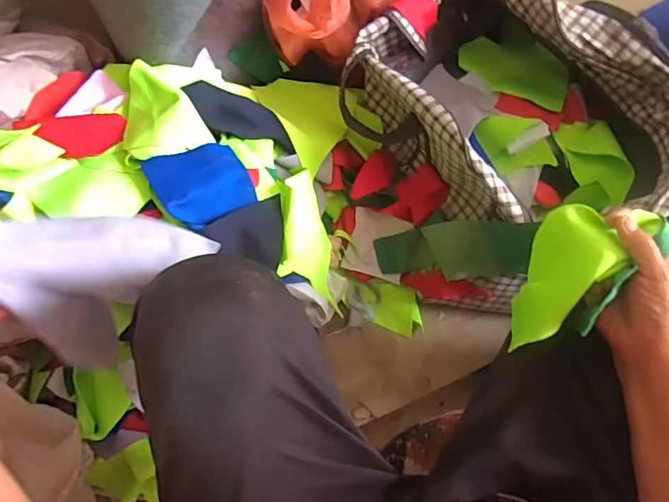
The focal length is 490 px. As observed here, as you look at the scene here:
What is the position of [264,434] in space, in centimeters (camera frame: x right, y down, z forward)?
(-4.3, 11.7, 32.4)

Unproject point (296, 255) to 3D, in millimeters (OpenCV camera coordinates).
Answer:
(-45, 6, 619)

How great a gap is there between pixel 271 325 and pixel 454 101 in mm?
535

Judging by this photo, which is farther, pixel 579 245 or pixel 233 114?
pixel 233 114

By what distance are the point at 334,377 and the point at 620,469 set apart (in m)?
0.40

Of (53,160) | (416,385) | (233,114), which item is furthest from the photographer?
(416,385)

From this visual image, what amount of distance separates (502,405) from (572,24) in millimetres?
484

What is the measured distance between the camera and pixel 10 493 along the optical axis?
0.32 m

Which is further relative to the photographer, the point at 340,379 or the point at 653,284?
the point at 340,379

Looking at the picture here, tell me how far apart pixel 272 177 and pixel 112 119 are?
0.657 feet

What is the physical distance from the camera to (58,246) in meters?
0.38

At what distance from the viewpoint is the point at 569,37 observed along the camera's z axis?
596 mm

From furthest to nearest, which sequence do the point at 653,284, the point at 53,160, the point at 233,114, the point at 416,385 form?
the point at 416,385 > the point at 233,114 > the point at 53,160 > the point at 653,284

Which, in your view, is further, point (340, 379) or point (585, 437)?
point (340, 379)

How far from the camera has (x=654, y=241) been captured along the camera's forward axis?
38.2 centimetres

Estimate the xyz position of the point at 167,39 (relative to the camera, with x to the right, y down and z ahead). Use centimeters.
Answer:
(-18.6, -24.0, 57.2)

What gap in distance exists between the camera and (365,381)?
720 mm

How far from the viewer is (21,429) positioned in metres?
0.52

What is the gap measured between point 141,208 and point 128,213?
0.01 meters

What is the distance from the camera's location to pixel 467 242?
0.61 m

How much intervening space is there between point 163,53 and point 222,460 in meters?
0.48

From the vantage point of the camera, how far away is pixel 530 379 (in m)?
0.43

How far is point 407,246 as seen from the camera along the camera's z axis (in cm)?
68.9
